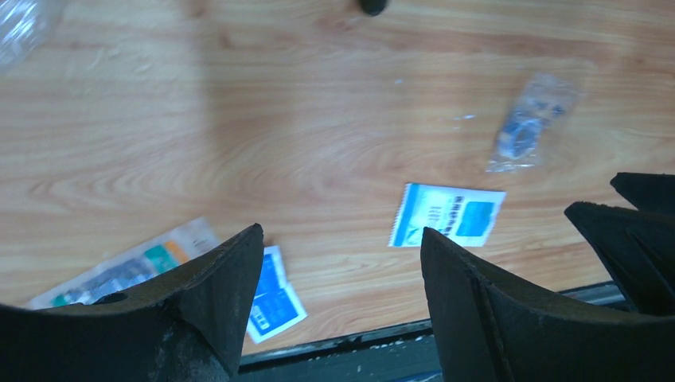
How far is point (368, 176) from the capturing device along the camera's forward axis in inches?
10.53

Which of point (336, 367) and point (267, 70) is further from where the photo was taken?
point (336, 367)

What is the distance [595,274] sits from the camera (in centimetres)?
42.2

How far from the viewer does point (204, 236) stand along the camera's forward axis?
24.3 cm

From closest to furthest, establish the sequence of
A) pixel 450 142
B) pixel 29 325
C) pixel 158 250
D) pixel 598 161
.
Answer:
1. pixel 29 325
2. pixel 158 250
3. pixel 450 142
4. pixel 598 161

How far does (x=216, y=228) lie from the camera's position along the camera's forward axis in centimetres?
24.8

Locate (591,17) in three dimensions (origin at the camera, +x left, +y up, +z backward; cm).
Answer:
(-19.5, 14.0, -26.8)

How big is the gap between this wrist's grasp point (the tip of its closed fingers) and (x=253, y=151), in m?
0.112

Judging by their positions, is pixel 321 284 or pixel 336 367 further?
pixel 336 367

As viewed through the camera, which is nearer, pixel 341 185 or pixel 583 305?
pixel 583 305

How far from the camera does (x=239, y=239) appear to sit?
4.77 inches

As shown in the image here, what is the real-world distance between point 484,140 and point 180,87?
231 mm

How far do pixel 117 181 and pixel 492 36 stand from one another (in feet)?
0.903

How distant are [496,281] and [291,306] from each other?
0.236 meters

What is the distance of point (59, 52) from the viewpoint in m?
0.180

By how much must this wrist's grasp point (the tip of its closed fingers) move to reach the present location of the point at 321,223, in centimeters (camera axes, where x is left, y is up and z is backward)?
(1.6, -0.5, -12.3)

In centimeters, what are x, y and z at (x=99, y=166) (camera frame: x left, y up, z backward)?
(14.9, 1.7, -20.8)

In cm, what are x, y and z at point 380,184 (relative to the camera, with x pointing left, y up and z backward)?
(-2.9, 0.8, -27.3)

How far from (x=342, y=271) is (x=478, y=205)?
5.38 inches

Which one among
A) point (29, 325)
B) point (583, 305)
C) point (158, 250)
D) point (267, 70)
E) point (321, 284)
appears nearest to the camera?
point (29, 325)

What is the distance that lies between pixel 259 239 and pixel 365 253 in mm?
172

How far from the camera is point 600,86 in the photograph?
0.300 meters

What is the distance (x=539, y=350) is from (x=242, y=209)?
21.6cm

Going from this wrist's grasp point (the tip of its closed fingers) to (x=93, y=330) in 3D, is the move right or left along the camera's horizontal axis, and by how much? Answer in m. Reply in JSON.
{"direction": "left", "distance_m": 0.033}

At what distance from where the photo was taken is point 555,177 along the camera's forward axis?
0.330 m

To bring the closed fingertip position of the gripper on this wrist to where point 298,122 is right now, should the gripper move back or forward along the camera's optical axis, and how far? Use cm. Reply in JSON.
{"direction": "forward", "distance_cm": 8.4}

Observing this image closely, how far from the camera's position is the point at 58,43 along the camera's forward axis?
0.178m
